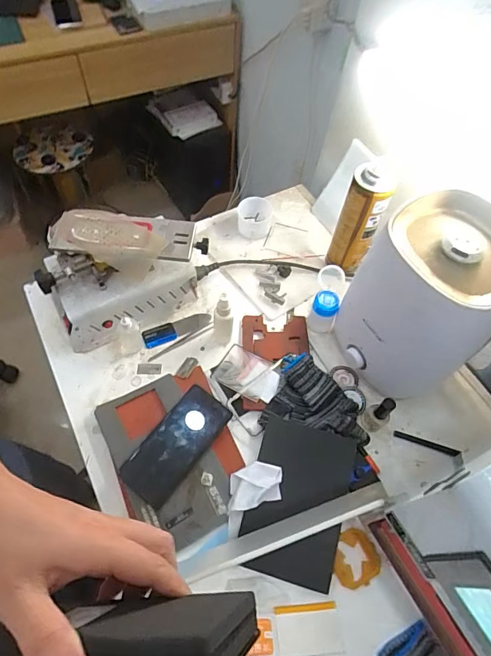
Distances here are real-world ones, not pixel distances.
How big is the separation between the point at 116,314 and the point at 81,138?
1048 mm

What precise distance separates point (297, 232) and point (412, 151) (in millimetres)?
570

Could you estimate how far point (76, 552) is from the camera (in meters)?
0.229

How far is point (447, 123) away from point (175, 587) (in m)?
1.099

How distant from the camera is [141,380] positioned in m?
0.642

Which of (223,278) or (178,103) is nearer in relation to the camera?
(223,278)

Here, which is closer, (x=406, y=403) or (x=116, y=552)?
(x=116, y=552)

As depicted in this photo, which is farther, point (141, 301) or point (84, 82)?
point (84, 82)

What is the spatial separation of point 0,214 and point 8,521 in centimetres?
152.9

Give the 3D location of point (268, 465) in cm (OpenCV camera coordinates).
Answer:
(3.1, 18.6, 56.3)

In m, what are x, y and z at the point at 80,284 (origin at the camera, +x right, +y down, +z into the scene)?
(-0.256, -0.067, 0.628)

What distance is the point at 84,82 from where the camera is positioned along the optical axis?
1.132 meters

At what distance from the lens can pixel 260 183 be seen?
4.844ft

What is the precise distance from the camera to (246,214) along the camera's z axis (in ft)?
2.595

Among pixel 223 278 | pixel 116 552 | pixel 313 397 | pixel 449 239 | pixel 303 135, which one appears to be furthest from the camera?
pixel 303 135

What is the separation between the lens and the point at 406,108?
1001 mm

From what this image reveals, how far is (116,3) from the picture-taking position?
1179 mm

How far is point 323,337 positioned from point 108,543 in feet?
1.715

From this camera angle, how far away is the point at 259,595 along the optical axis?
505 millimetres

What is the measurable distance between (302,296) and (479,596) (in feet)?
1.611

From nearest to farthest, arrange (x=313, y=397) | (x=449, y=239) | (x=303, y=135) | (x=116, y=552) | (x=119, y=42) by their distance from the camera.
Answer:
(x=116, y=552), (x=449, y=239), (x=313, y=397), (x=119, y=42), (x=303, y=135)

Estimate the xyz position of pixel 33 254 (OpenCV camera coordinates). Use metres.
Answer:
(-0.813, -0.281, 1.541)

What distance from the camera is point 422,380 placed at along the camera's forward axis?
0.596m
